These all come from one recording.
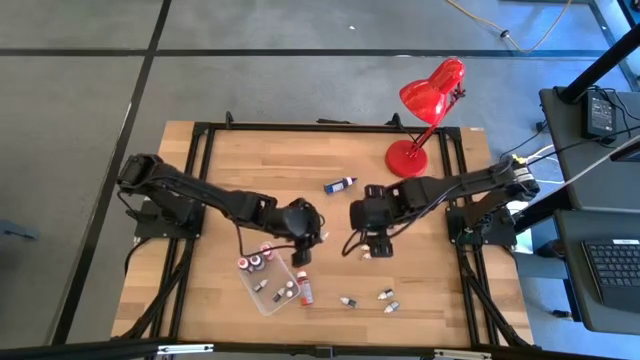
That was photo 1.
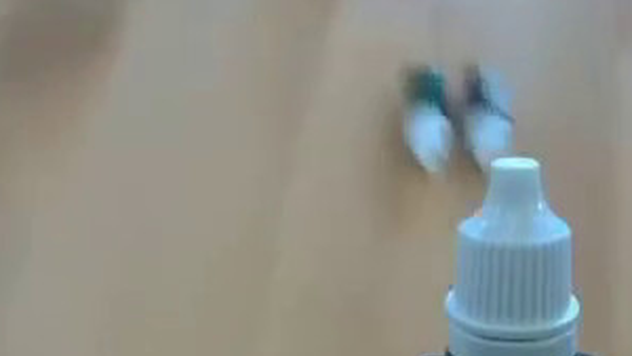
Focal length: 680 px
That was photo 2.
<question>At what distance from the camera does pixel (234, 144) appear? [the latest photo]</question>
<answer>The depth is 30.5 cm.</answer>
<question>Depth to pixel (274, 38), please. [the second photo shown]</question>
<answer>Close to 33.6 cm.</answer>
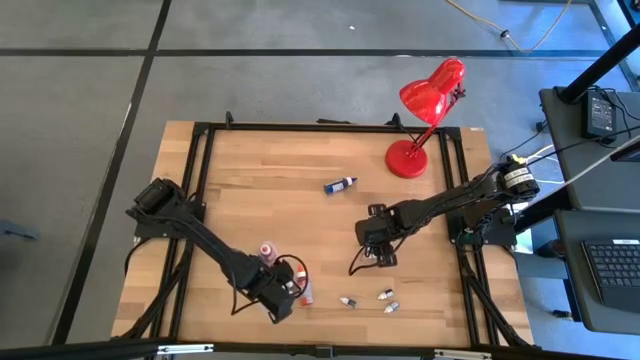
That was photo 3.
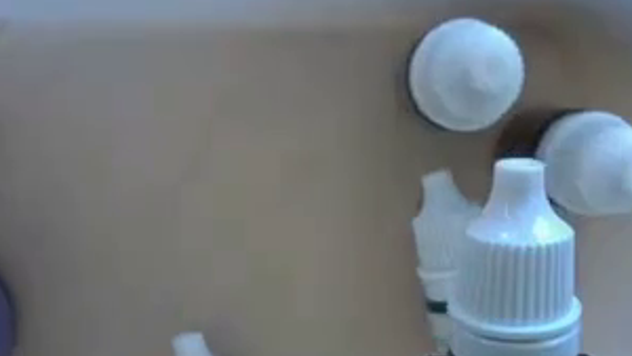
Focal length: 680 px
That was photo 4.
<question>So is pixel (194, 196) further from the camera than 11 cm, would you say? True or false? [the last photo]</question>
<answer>true</answer>
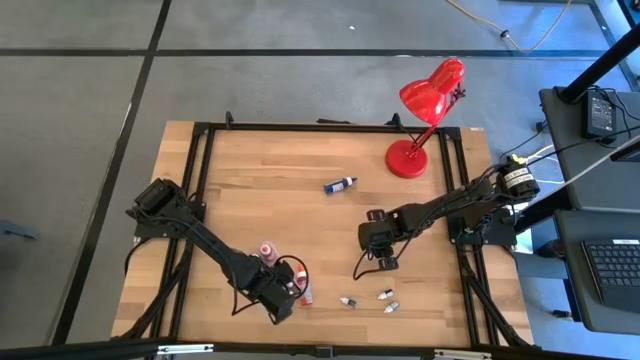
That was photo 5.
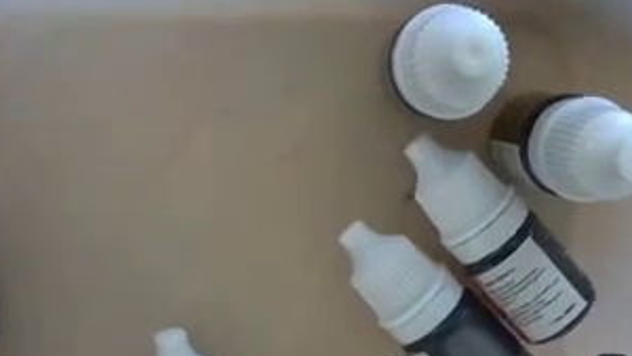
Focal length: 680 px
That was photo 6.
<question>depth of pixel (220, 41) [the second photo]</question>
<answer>Depth: 33.4 cm.</answer>
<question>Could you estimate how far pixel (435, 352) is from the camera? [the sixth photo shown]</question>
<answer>Looks like 13.5 cm.</answer>
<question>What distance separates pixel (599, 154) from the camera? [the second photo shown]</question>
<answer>It's 30.7 cm away.</answer>
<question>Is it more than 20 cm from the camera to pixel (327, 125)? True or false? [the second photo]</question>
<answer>true</answer>
